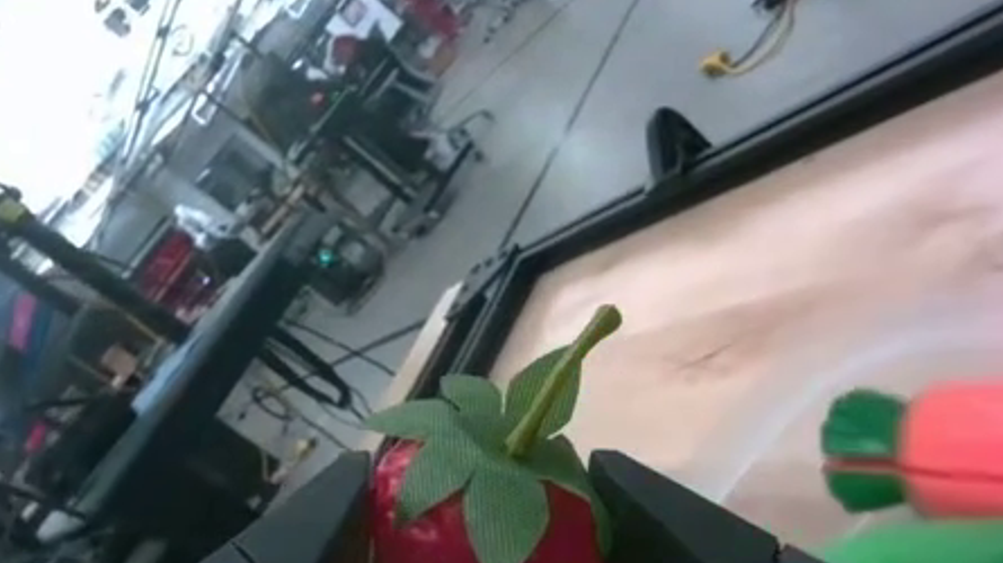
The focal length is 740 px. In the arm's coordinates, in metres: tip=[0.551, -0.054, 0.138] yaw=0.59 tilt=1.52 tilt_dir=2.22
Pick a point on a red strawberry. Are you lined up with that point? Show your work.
Red strawberry: pixel (476, 550)
Where the gripper would land if lowered straight down: (485, 478)
Offset right in the picture: about 0.000 m
Offset up in the picture: about -0.019 m
Picture right, in the arm's axes = (cos(yaw), sin(yaw)) = (cos(0.59), sin(0.59)) = (0.831, 0.556)
Picture up, in the arm's axes = (-sin(yaw), cos(yaw)) = (-0.556, 0.831)
Move = offset right * picture right + offset up * picture up = 0.000 * (0.831, 0.556) + (-0.019) * (-0.556, 0.831) = (0.011, -0.016) m
Goal = tip + move = (0.551, -0.054) + (0.011, -0.016) = (0.562, -0.070) m
Distance to move = sqrt(0.011^2 + (-0.016)^2) = 0.019 m
Lined up (within 0.02 m)? 0.019 < 0.02, so yes
